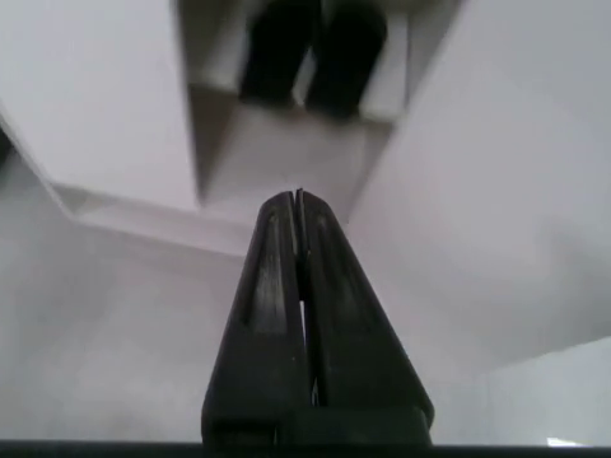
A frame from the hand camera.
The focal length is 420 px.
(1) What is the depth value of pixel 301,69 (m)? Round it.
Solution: That's 0.63m.
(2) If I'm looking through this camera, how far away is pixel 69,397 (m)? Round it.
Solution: 0.71m or so.
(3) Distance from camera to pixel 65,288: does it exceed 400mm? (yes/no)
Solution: yes
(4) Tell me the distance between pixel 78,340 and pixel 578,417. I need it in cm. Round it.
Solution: Looks like 95cm.
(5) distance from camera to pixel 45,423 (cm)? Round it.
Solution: Estimated at 68cm.
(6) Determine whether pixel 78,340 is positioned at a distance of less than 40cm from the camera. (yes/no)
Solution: no
